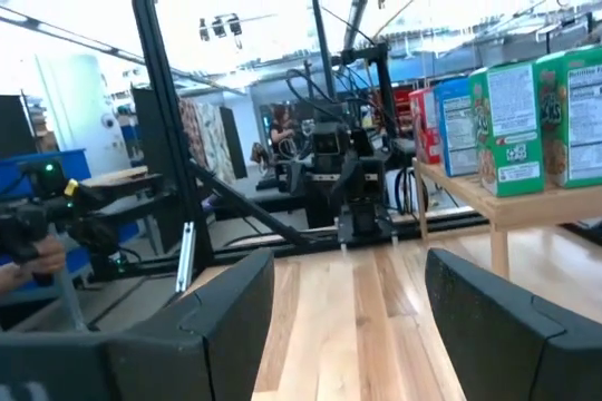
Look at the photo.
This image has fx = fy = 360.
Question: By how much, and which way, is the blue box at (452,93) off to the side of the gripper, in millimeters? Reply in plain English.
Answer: To be in line with the blue box at (452,93), the fingertips should slide 158mm to the right.

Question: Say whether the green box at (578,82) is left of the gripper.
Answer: No.

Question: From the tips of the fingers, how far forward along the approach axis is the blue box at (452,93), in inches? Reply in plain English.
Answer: The gripper's remaining advance to be level with the blue box at (452,93) is 15.0in.

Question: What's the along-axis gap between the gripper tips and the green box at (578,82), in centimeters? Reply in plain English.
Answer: To be level with the green box at (578,82), the gripper must still advance 23.2cm.

